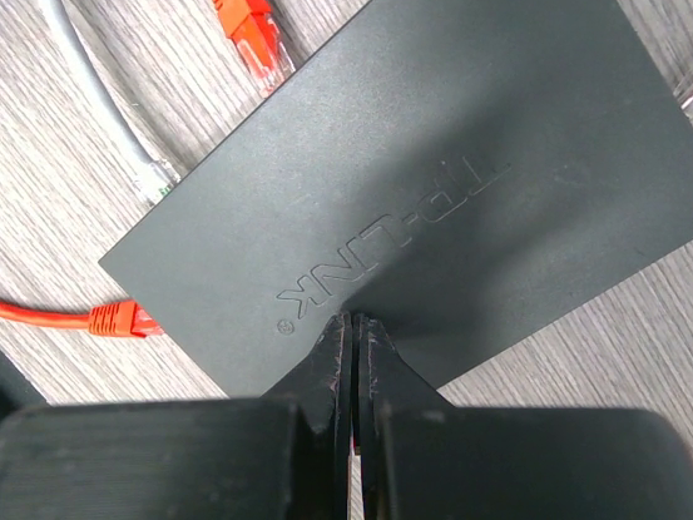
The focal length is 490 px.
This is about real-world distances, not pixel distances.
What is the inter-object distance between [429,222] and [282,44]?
7.4 cm

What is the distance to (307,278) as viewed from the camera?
0.151m

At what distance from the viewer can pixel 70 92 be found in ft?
0.574

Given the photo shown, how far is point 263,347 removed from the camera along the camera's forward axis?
162mm

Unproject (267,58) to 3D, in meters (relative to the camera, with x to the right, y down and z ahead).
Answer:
(-0.024, -0.061, 0.151)

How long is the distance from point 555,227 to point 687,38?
0.067m

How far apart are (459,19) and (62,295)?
0.596 ft

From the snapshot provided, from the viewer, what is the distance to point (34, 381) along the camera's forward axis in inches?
8.68

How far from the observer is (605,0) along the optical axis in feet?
0.366

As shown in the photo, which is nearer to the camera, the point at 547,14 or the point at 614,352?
the point at 547,14

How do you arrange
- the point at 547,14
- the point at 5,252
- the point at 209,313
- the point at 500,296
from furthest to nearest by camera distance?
the point at 5,252 → the point at 209,313 → the point at 500,296 → the point at 547,14

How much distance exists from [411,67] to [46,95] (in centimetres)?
13.3

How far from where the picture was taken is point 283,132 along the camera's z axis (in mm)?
137

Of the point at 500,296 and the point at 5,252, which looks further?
the point at 5,252

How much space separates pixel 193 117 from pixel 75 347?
4.48 inches

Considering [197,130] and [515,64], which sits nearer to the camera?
[515,64]

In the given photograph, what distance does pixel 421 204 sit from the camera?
136 millimetres

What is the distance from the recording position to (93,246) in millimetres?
193

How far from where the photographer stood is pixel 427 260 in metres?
0.141

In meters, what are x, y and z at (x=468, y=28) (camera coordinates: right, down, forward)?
(0.029, -0.056, 0.118)

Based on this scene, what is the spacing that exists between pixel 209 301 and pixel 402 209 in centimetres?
7.0

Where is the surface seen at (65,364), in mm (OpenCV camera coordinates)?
(-121, 45, 214)

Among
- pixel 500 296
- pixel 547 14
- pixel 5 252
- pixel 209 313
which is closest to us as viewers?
pixel 547 14
